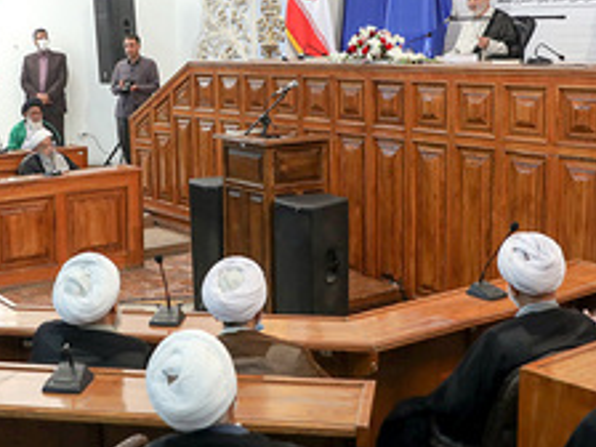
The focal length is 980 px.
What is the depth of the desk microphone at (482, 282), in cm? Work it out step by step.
Edge pixels: (518, 222), (469, 296)
True span parallel to the image plane ≈ 36.1 cm
Span in pixels = √((518 − 469)² + (296 − 222)²) = 89 px
Distance from the camera = focal length × true span ÷ span in pixels = 980 × 36.1 ÷ 89 = 397.5 cm
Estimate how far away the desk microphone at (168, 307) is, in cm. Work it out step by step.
Edge pixels: (162, 256), (157, 328)
True span parallel to the image plane ≈ 26.3 cm
Span in pixels = √((162 − 157)² + (328 − 256)²) = 72 px
Distance from the camera = focal length × true span ÷ span in pixels = 980 × 26.3 ÷ 72 = 358.0 cm
